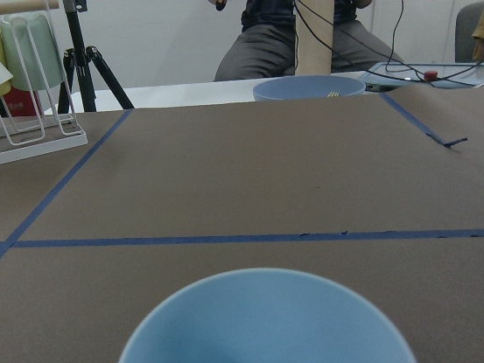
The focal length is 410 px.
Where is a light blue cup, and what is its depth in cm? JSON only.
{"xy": [255, 343], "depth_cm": 14.8}
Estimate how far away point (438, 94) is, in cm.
59.7
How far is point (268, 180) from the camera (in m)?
0.394
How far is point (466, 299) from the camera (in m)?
0.234
